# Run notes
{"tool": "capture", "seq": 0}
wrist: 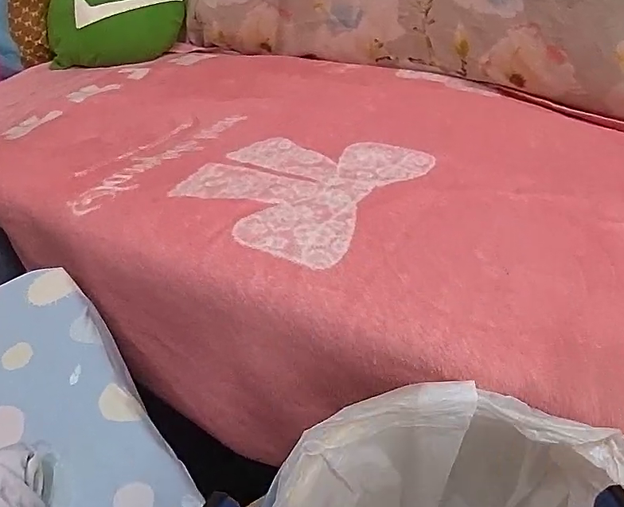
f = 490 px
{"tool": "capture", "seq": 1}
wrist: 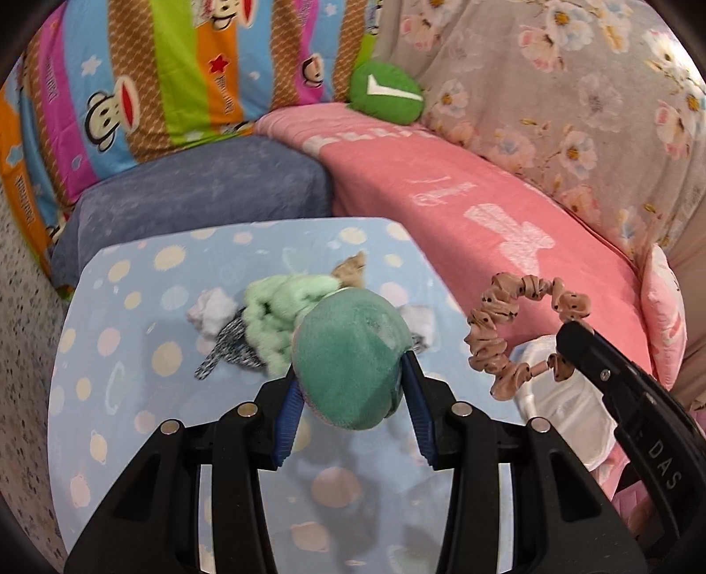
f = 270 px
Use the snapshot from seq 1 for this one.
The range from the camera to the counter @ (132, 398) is 22.8 centimeters.
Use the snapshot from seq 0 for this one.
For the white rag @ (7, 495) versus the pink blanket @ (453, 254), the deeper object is the pink blanket.
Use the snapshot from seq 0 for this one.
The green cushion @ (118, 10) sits 101.7 centimeters from the camera.
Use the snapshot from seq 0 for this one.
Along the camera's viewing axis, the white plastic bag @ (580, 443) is 26.7 centimeters out.
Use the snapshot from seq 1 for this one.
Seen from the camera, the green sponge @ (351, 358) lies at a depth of 10.3 centimeters.
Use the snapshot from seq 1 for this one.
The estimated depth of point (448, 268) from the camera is 54.6 centimeters.
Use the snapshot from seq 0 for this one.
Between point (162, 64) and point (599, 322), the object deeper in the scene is point (162, 64).
